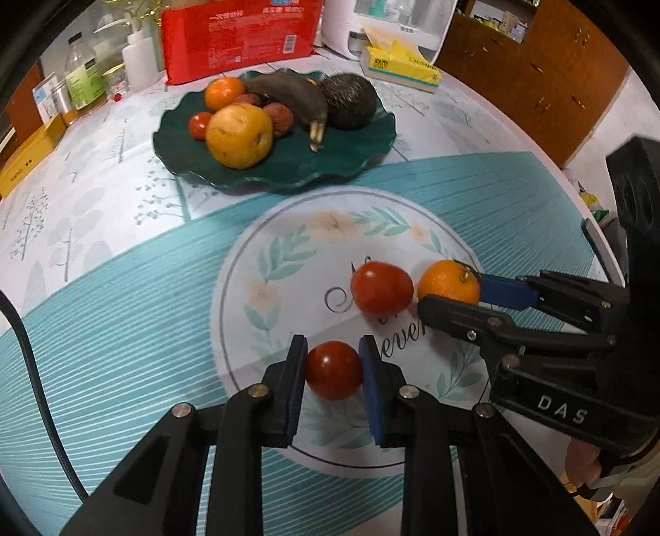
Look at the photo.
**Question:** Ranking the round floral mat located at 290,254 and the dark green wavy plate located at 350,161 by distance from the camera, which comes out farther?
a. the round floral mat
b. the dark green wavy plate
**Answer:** b. the dark green wavy plate

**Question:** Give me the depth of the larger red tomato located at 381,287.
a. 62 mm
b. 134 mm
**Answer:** b. 134 mm

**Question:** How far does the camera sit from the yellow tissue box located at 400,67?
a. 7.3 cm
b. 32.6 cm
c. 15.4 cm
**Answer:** b. 32.6 cm

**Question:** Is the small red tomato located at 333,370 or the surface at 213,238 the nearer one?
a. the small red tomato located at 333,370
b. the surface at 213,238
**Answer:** a. the small red tomato located at 333,370

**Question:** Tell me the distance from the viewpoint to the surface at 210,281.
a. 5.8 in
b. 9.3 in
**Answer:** a. 5.8 in

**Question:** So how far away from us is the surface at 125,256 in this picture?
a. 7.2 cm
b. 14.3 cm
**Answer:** b. 14.3 cm

